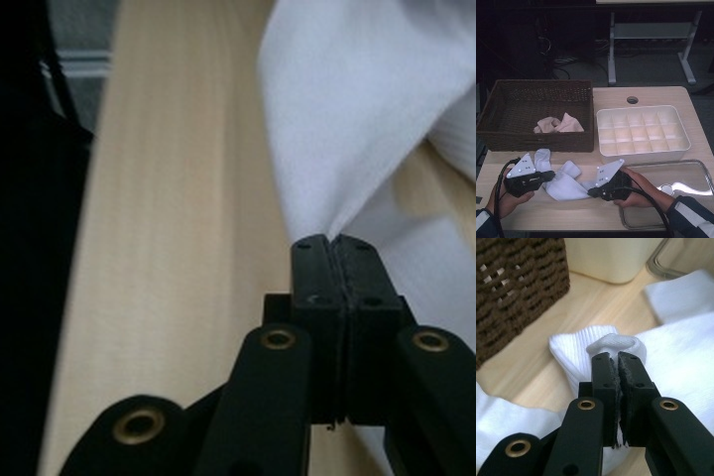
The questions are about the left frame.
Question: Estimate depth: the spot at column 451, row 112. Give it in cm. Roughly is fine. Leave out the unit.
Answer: 18

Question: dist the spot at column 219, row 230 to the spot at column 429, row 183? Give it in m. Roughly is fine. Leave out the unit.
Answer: 0.09

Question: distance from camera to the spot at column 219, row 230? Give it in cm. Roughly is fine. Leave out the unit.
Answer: 17

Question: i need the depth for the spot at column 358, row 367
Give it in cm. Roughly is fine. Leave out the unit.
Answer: 7

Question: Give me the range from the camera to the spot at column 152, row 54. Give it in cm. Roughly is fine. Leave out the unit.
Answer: 22

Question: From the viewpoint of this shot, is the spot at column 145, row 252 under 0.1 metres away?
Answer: no

